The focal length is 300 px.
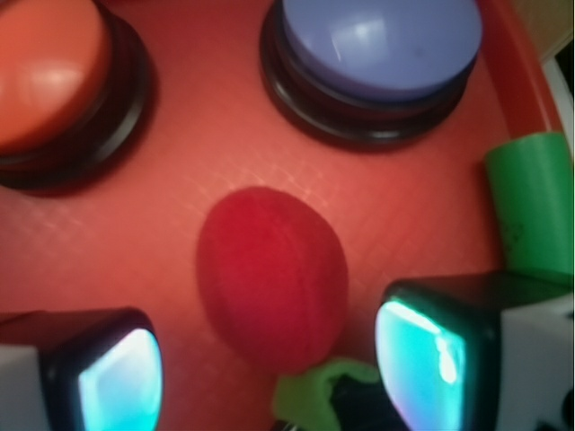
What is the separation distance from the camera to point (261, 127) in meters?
0.120

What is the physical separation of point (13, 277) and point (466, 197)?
0.601ft

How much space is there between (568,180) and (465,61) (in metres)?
0.055

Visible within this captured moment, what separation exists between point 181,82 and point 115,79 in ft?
0.093

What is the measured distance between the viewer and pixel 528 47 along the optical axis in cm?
11.9

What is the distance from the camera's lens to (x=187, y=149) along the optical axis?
11.8 cm

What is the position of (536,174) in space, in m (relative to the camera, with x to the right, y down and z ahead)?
(0.092, -0.016, 0.096)

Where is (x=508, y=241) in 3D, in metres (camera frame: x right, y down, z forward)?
(0.087, 0.008, 0.103)

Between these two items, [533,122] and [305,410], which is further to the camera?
[533,122]

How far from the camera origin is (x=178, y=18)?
127 mm

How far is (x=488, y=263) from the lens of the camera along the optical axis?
0.373ft

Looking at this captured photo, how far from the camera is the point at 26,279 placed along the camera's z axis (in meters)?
0.107

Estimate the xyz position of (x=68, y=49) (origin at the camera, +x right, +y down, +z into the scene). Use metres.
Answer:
(-0.068, -0.056, 0.091)

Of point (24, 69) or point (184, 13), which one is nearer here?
point (24, 69)

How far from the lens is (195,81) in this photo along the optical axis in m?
0.122

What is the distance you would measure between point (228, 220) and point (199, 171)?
0.045m

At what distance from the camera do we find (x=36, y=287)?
0.350ft

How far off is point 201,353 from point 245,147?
3.13 inches

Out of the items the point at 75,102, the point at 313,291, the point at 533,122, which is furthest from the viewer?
the point at 533,122

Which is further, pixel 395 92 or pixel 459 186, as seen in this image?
pixel 459 186

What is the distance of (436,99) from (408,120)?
0.012 metres

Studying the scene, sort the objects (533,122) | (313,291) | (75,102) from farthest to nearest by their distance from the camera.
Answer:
(533,122) → (75,102) → (313,291)

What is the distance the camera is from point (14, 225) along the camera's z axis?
0.111 metres
